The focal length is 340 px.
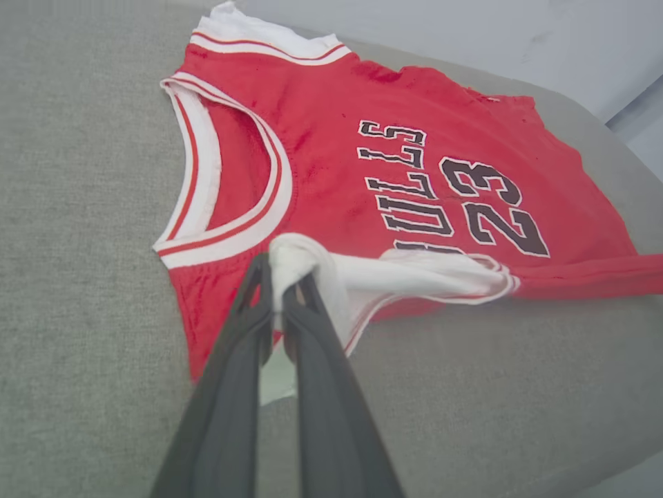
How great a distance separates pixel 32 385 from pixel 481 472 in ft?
0.800

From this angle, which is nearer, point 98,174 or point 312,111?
point 98,174

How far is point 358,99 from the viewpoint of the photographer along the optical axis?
12.86 inches

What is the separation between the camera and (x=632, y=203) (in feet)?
1.425

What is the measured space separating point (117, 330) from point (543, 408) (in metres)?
0.276

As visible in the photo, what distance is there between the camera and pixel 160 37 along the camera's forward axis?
286 millimetres

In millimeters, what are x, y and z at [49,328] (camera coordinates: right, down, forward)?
(-133, 38, 145)

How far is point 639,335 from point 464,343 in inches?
7.95

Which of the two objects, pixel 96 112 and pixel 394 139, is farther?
pixel 394 139

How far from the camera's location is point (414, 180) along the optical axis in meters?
0.288

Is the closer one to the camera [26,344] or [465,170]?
[26,344]

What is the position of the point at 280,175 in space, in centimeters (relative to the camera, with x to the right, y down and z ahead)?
(-3.5, -5.2, 23.2)

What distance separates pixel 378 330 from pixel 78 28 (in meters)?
0.349

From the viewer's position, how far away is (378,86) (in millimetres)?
353

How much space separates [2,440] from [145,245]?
106mm

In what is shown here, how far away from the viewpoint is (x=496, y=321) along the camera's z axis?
10.11 inches

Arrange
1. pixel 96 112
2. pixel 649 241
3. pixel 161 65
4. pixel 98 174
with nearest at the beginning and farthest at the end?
pixel 98 174 < pixel 96 112 < pixel 161 65 < pixel 649 241

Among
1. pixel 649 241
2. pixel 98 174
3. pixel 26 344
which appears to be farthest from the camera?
pixel 649 241

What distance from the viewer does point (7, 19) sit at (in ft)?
0.772

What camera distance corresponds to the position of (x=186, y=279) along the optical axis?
0.582ft

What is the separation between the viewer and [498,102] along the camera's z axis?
1.436 ft

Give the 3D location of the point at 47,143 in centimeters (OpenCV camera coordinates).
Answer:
(-17.6, -6.6, 18.6)

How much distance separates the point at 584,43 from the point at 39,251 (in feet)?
3.563
